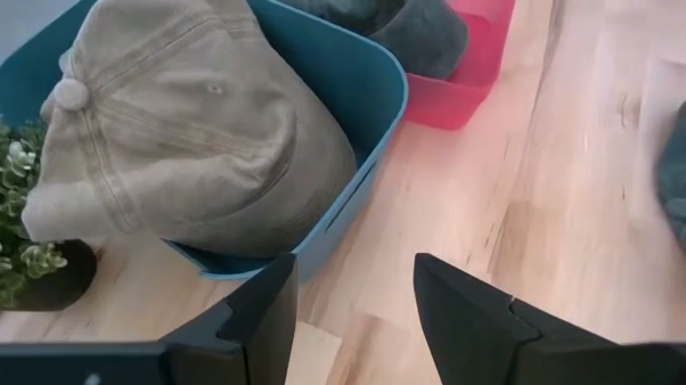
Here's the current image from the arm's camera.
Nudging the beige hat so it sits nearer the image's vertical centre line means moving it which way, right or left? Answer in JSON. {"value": "right"}
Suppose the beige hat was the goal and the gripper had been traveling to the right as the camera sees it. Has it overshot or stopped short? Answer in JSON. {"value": "overshot"}
